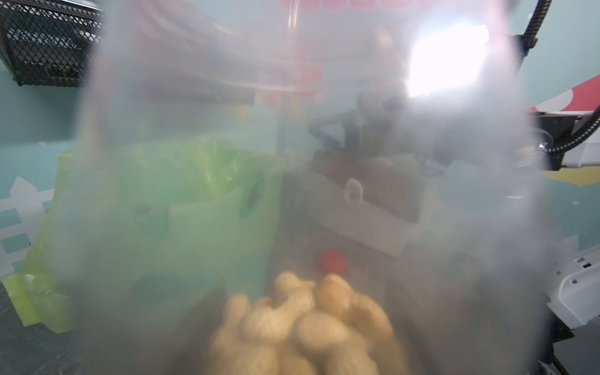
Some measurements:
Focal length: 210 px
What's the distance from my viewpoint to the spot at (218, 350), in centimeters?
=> 6.2 cm
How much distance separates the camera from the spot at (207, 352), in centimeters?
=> 6.2 cm
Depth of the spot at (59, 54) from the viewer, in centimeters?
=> 25.5 cm
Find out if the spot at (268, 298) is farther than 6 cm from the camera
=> Yes
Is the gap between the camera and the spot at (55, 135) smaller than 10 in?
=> No
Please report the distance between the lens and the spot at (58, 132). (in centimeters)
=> 39.1 cm
